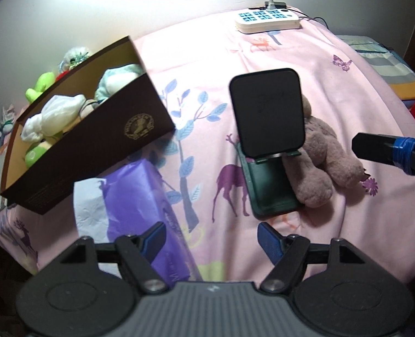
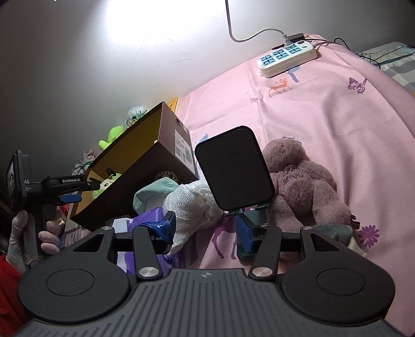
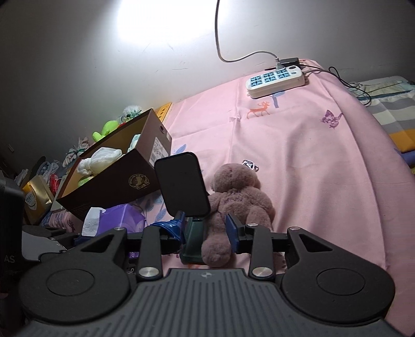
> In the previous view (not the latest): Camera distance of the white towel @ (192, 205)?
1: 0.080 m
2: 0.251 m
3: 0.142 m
2
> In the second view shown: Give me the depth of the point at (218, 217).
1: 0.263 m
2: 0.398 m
1
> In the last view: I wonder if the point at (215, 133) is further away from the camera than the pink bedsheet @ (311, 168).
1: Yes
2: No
1
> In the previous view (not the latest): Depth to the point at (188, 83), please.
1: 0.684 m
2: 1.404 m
1
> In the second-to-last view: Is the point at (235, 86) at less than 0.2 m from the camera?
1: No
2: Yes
1
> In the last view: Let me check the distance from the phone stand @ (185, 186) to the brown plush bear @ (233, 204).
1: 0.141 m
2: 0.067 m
2
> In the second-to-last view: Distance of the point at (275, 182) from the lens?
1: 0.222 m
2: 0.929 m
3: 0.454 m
1
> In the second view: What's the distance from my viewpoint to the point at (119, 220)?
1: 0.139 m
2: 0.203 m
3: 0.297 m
3
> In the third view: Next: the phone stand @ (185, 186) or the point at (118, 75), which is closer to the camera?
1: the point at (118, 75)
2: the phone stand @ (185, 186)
2
